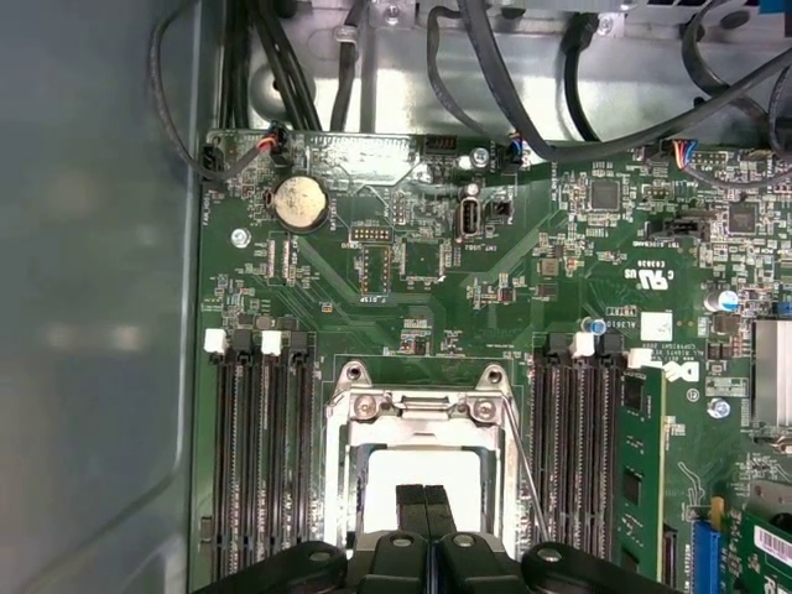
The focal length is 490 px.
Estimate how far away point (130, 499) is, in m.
0.150
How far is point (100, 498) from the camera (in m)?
0.134
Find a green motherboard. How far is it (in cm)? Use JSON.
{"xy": [427, 260], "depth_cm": 19.7}
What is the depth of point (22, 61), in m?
0.099
